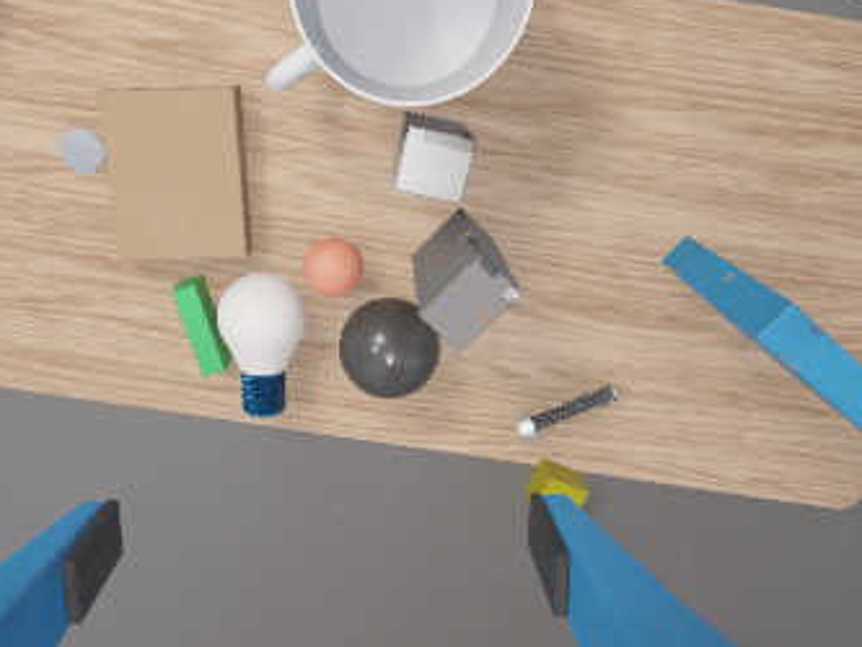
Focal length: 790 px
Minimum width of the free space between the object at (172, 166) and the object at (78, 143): 0.007 meters
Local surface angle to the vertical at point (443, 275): 1 deg
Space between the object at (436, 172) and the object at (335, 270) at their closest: 0.046 meters
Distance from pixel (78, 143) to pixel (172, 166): 0.060 meters
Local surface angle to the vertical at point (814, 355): 90 deg
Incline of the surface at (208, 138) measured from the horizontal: 0 deg
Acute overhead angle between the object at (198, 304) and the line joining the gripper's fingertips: 76 deg
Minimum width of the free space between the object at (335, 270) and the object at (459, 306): 0.027 meters
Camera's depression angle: 70 deg
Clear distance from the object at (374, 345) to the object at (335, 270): 0.010 meters
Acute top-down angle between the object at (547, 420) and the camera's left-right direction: 24 deg
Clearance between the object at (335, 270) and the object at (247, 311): 0.008 meters
